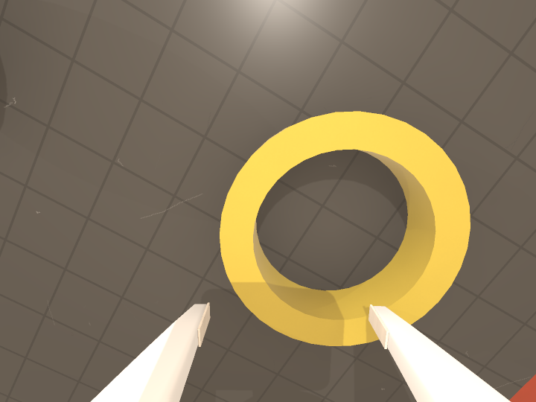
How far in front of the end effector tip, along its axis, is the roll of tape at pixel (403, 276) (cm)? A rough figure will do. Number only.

1

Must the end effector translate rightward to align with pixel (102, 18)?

no

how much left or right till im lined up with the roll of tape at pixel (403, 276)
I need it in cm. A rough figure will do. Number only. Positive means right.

+5

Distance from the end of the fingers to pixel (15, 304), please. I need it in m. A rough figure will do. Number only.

0.15

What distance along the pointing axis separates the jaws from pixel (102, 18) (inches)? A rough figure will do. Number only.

1

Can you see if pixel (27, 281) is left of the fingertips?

yes

